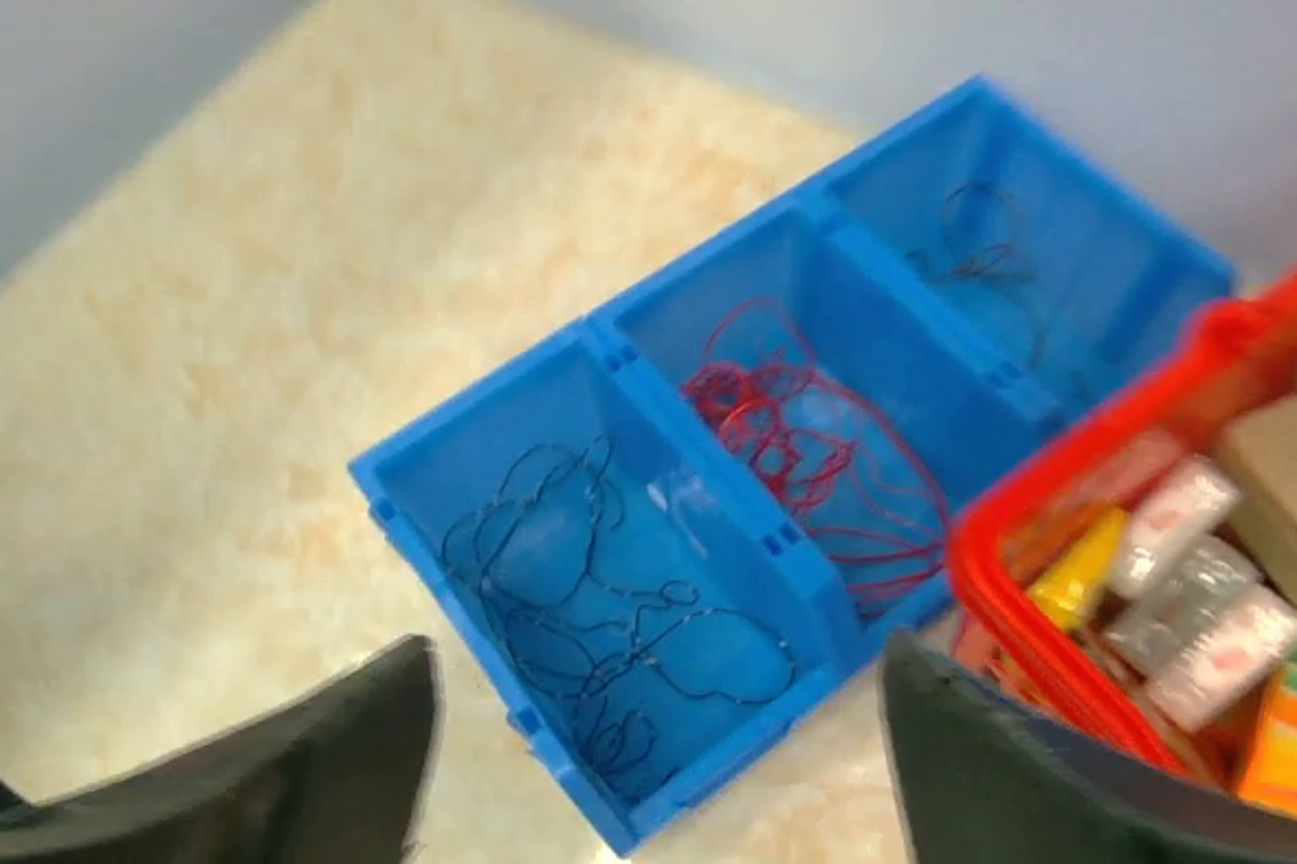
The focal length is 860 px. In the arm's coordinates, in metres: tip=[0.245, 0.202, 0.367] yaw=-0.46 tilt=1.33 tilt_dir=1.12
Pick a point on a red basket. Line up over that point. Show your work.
Red basket: pixel (1238, 363)
Spot straight below the gripper: (693, 859)
Error right in the picture ≈ 0.209 m
Error up in the picture ≈ 0.152 m
Picture right, in the arm's axes = (cos(yaw), sin(yaw)) = (cos(-0.46), sin(-0.46)) = (0.896, -0.444)
Picture up, in the arm's axes = (-sin(yaw), cos(yaw)) = (0.444, 0.896)
Move = error right × picture right + error up × picture up = 0.209 × (0.896, -0.444) + 0.152 × (0.444, 0.896) = (0.255, 0.043) m
Goal = tip + move = (0.245, 0.202) + (0.255, 0.043) = (0.500, 0.245) m
Length of the move = √(0.255² + 0.043²) = 0.259 m
Lined up before moving (within 0.02 m)? 0.259 ≥ 0.02, so no
